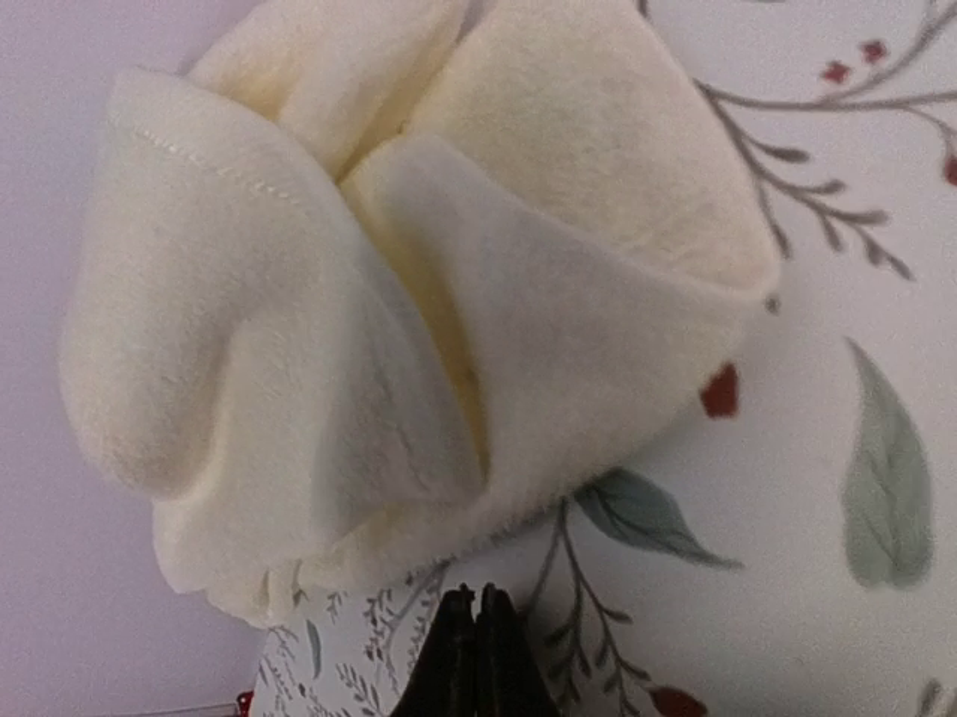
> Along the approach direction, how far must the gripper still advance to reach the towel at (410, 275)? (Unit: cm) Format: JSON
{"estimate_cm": 2.4}
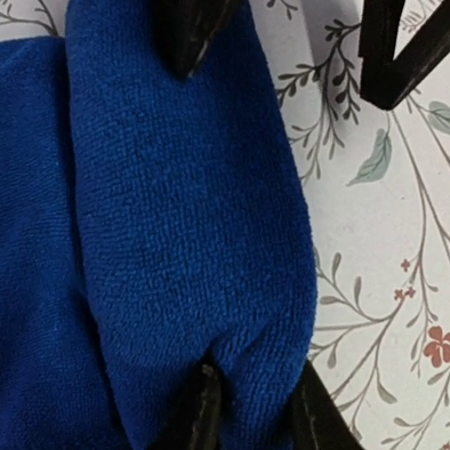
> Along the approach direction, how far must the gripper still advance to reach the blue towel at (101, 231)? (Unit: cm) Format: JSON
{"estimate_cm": 1.0}
